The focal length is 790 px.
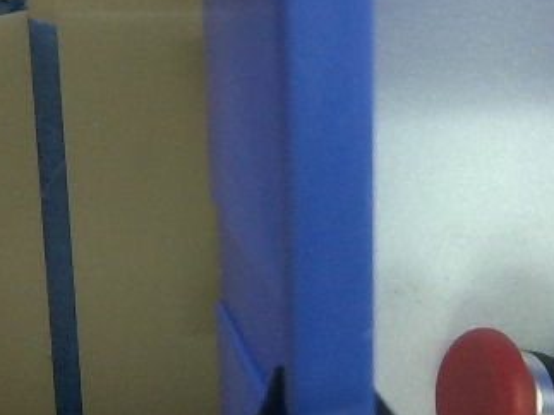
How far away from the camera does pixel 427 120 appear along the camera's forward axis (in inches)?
10.83

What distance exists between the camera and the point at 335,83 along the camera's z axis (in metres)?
0.11

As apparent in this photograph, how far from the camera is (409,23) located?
0.864 feet

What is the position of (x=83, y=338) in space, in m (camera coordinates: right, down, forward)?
(-0.076, 0.051, 0.315)

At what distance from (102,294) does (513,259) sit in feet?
0.51

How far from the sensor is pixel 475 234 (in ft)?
0.96

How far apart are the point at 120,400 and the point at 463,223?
5.94 inches

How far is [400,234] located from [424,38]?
6.9 centimetres

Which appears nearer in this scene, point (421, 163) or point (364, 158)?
point (364, 158)

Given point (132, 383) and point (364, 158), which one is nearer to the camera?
point (364, 158)

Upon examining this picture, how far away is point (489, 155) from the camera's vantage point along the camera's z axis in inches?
11.20

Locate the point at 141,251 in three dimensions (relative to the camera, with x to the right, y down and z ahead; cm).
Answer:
(-5.2, 1.7, 31.0)

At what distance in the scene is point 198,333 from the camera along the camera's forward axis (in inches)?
12.57

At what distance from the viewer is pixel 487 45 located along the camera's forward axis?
273 millimetres

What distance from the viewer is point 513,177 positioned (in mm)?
289

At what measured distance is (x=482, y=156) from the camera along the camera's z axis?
0.28 metres

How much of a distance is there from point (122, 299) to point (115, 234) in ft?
0.09

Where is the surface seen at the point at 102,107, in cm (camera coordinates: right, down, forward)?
(-6.6, -3.8, 29.6)

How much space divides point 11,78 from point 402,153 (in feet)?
0.48

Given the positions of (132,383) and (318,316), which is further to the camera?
(132,383)

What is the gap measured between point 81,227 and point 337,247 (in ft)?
0.68
